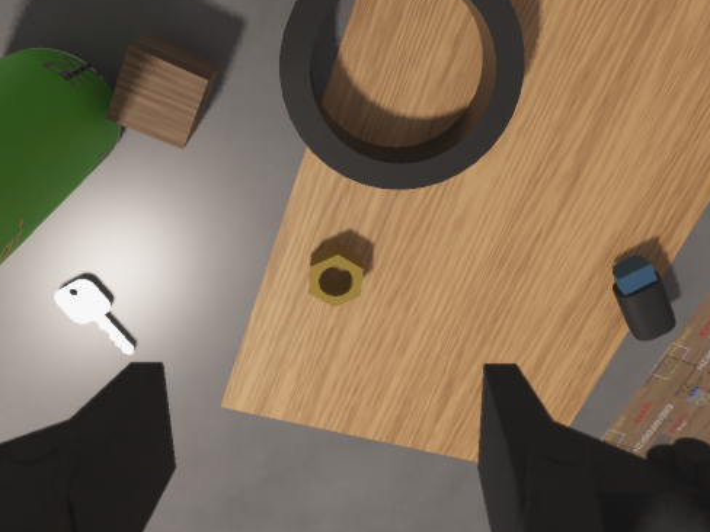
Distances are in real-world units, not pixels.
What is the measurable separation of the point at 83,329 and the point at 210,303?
0.065 m

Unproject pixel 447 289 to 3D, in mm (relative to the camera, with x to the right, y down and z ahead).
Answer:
(49, 13, 326)

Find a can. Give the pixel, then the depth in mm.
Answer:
[8, 159], 182 mm

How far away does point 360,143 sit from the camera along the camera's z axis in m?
0.280

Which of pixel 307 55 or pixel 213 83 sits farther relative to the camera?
pixel 213 83

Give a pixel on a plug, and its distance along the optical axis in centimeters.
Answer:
(642,298), 31.2 centimeters

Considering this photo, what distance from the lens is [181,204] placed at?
0.298m

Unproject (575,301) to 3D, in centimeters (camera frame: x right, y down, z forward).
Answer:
(12.1, 1.9, 33.3)

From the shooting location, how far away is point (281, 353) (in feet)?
1.115

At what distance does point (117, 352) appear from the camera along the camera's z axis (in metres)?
0.335

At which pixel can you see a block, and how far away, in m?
[162, 90], 0.243 m

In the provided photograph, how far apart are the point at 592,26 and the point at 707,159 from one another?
0.307ft

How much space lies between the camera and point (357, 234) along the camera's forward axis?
0.308 metres

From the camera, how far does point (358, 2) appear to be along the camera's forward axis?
25.8 cm

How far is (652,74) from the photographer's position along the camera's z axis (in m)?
0.277

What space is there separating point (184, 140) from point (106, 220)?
0.241 ft

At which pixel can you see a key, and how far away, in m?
(92, 308), 0.318 m

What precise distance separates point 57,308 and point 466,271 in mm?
207

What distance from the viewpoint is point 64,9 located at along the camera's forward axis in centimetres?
25.6

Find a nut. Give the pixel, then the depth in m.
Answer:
(338, 288), 0.315 m
